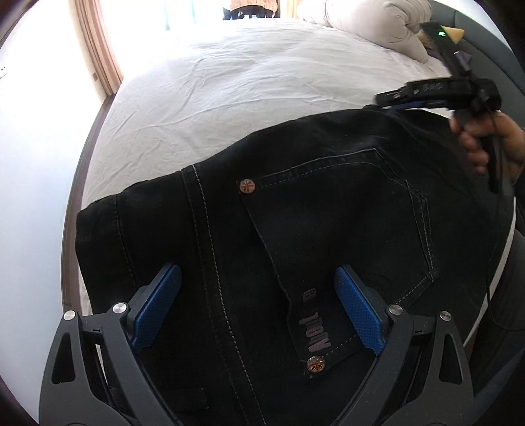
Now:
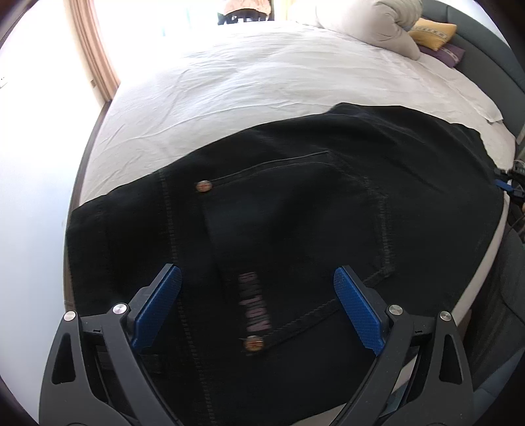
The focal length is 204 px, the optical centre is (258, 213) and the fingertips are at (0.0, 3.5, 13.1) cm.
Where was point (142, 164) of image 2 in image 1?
[162, 156]
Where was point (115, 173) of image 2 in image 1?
[127, 165]
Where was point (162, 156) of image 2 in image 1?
[185, 147]
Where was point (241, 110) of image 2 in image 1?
[273, 102]
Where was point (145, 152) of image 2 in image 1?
[164, 141]
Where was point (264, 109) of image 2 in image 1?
[297, 102]
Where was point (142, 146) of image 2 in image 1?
[160, 135]
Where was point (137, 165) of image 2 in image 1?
[155, 156]
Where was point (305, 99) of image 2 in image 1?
[335, 96]
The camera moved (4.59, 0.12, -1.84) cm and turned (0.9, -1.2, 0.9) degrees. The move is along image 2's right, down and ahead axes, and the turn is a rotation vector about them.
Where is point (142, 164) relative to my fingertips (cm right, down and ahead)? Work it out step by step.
Same point in image 1: (162, 156)
Lens distortion: too large to triangulate
Estimated depth: about 24.7 cm
Right of the camera: about -16.3 cm
Down from the camera: about -6.8 cm
Offset = (right, down, depth) - fingertips = (-16.3, -6.8, 24.7) - (0.0, 3.5, 13.1) = (-16.3, -10.3, 11.6) cm
Between the fingers? no
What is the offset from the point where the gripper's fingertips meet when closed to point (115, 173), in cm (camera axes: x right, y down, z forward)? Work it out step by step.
Same point in image 1: (127, 165)
Lens distortion: too large to triangulate
Estimated depth: about 24.7 cm
Right of the camera: about -21.6 cm
Down from the camera: about -6.0 cm
Offset = (right, down, depth) - fingertips = (-21.6, -6.0, 24.7) - (0.0, 3.5, 13.1) = (-21.6, -9.5, 11.6) cm
Between the fingers? no
